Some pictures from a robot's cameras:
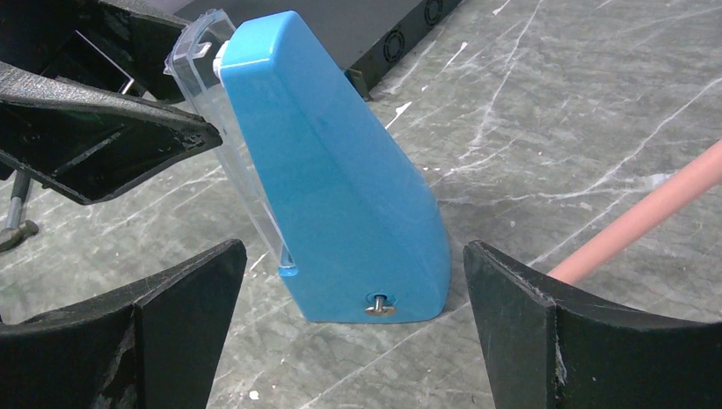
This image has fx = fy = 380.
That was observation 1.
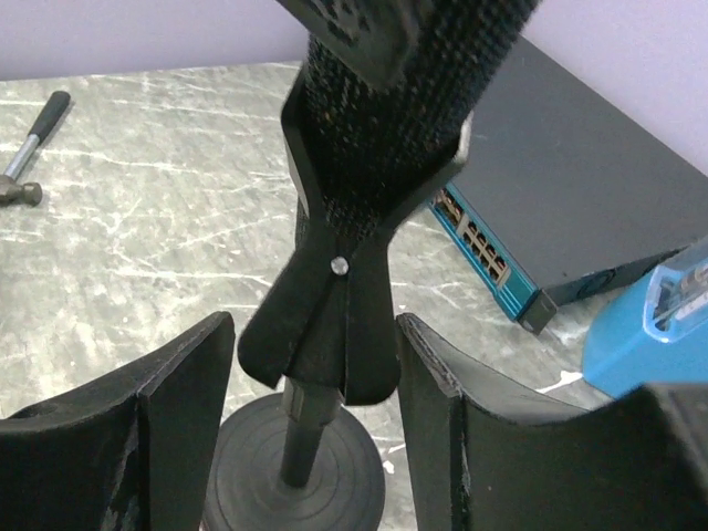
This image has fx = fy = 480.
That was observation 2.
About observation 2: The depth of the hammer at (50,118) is 458 millimetres.
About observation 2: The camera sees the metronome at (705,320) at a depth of 304 millimetres.
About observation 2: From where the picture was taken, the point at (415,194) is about 99 millimetres away.
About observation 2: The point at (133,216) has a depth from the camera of 405 millimetres.
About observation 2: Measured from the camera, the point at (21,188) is 387 millimetres away.
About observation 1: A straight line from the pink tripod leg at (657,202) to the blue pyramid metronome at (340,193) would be 149 millimetres long.
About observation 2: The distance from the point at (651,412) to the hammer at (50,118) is 554 millimetres.
